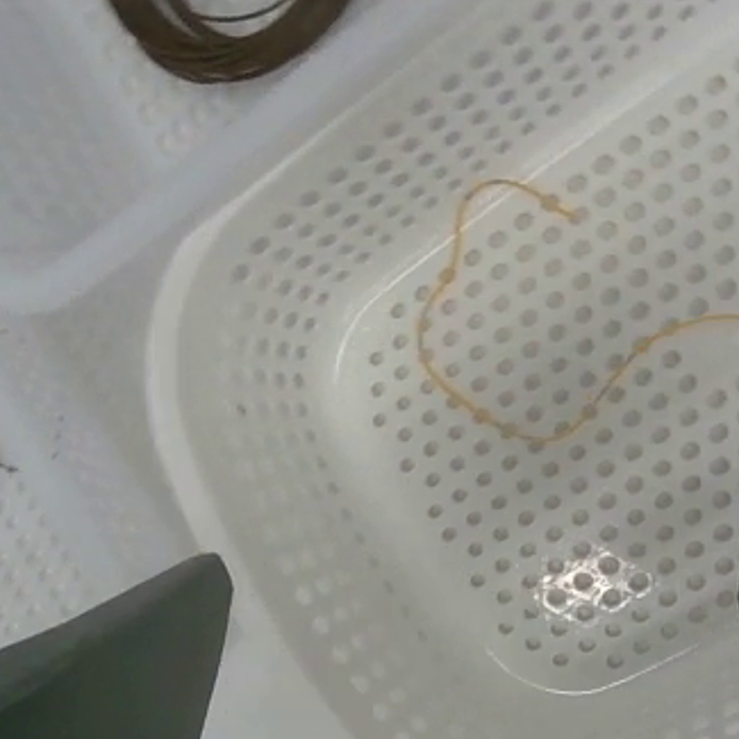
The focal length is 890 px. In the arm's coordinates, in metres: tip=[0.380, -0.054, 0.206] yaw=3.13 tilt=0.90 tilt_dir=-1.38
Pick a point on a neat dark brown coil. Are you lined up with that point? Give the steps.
Neat dark brown coil: at (187, 39)
Going straight down, the gripper lands at: (609, 519)
Offset right in the picture ≈ -0.174 m
Offset up in the picture ≈ 0.198 m
Picture right, in the arm's axes = (cos(yaw), sin(yaw)) = (cos(3.13), sin(3.13)) = (-1.000, 0.012)
Picture up, in the arm's axes = (-sin(yaw), cos(yaw)) = (-0.012, -1.000)
Move = offset right · picture right + offset up · picture up = -0.174 · (-1.000, 0.012) + 0.198 · (-0.012, -1.000) = (0.172, -0.200) m
Target = tip + move = (0.380, -0.054) + (0.172, -0.200) = (0.552, -0.254) m
Distance to move = √(0.172² + (-0.200)²) = 0.264 m
Lined up (within 0.02 m)? 0.264 ≥ 0.02, so no
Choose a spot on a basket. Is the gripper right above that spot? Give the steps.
Basket: at (510, 615)
Going straight down, the gripper lands at: (609, 519)
Offset right in the picture ≈ -0.039 m
Offset up in the picture ≈ -0.037 m
Picture right, in the arm's axes = (cos(yaw), sin(yaw)) = (cos(3.13), sin(3.13)) = (-1.000, 0.012)
Picture up, in the arm's axes = (-sin(yaw), cos(yaw)) = (-0.012, -1.000)
Move = offset right · picture right + offset up · picture up = -0.039 · (-1.000, 0.012) + (-0.037) · (-0.012, -1.000) = (0.039, 0.037) m
Target = tip + move = (0.380, -0.054) + (0.039, 0.037) = (0.419, -0.017) m
Distance to move = √(0.039² + 0.037²) = 0.054 m
Lined up (within 0.02 m)? 0.054 ≥ 0.02, so no
